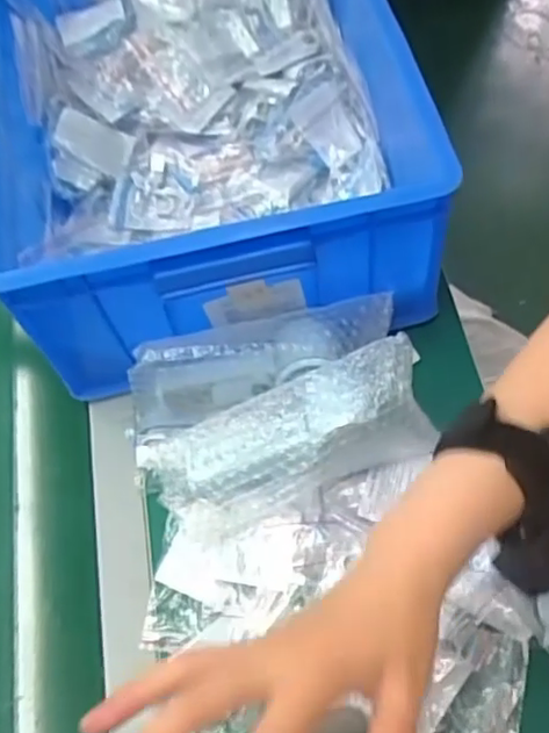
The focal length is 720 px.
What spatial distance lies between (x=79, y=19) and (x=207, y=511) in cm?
53.9

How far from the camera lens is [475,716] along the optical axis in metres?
0.45

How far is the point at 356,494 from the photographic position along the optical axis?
550 millimetres

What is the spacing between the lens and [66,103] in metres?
0.74

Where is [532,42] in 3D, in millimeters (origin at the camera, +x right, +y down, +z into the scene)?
(722, -889, 2074)

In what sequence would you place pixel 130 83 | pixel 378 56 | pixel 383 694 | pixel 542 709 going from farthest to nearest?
pixel 130 83
pixel 378 56
pixel 542 709
pixel 383 694

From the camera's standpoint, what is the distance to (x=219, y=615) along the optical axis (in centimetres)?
51.6

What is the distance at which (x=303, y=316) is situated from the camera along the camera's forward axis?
0.59 metres

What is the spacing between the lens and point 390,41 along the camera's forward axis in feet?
1.99

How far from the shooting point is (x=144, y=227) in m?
0.71

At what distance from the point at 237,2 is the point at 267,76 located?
0.10 meters

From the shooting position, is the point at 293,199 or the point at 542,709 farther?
the point at 293,199

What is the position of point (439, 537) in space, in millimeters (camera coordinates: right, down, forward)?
(72, 75, 304)

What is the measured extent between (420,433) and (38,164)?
17.10 inches

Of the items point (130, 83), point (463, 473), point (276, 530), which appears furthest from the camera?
point (130, 83)

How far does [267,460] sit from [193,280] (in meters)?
0.14

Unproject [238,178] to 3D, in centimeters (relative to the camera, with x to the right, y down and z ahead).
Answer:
(-3.2, -17.5, 72.1)

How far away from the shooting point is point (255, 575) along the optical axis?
20.59 inches

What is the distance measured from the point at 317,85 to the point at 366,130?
0.235 feet

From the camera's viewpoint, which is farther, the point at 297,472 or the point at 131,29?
the point at 131,29

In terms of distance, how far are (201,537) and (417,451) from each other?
7.02 inches

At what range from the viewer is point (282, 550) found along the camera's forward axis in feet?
1.72

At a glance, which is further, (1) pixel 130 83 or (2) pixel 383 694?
(1) pixel 130 83
